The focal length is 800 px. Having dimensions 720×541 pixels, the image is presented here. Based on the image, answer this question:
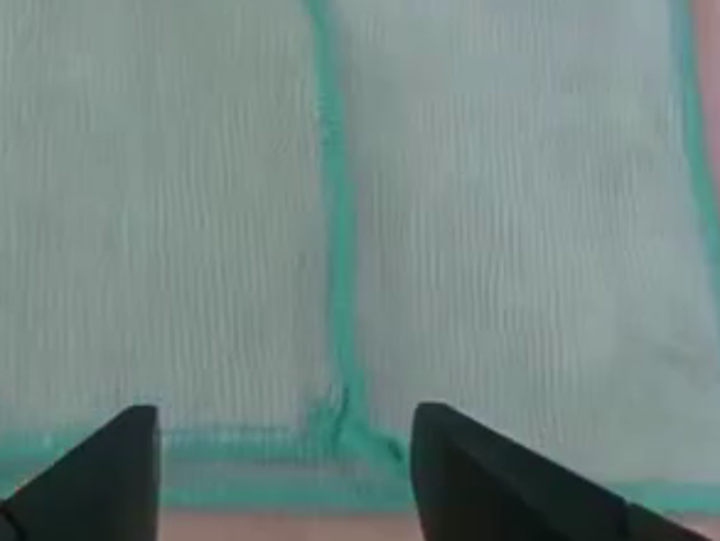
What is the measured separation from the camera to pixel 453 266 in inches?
7.40

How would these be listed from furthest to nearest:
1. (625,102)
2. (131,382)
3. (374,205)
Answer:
1. (625,102)
2. (374,205)
3. (131,382)

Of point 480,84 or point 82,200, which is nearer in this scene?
point 82,200

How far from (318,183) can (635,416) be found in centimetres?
8.8

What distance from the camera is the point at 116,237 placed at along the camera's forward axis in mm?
169

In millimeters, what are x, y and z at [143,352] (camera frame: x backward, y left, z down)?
(-163, 46, 17)

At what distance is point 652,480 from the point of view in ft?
0.610

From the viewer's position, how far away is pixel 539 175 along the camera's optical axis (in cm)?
20.1

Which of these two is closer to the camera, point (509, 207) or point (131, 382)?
point (131, 382)

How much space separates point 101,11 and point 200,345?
0.274 ft

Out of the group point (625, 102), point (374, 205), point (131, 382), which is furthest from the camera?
point (625, 102)

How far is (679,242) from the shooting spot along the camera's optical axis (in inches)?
8.10

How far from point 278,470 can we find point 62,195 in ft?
0.249

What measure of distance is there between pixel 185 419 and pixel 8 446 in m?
0.036

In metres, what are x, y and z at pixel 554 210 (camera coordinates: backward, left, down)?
(-0.199, -0.044, -0.014)

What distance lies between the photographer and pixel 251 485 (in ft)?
0.529

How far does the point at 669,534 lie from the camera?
7.4cm

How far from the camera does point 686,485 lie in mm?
188

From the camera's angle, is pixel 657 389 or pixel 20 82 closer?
pixel 20 82

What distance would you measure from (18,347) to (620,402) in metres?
0.133

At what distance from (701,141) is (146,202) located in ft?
0.455

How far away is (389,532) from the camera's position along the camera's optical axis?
16.7cm

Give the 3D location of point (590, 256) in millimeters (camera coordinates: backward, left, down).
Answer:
(-198, -52, -3)
